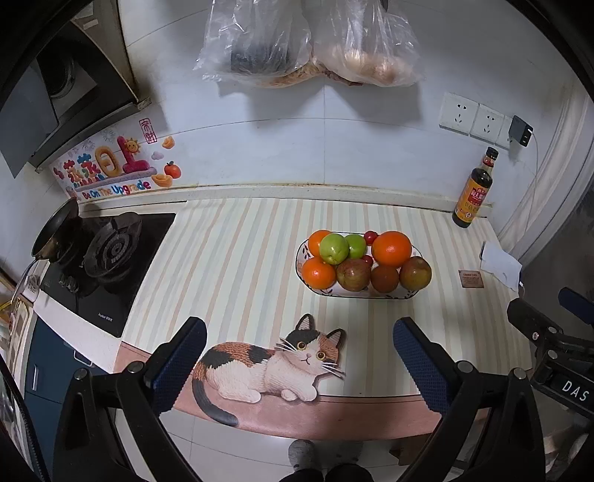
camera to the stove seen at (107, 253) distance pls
Around 51.4 cm.
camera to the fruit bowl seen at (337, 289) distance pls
Around 43.1 cm.
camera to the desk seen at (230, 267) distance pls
Around 49.1 cm.
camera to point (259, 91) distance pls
Around 38.6 cm.
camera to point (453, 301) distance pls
Around 40.2 cm.
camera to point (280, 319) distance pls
Around 41.6 cm.
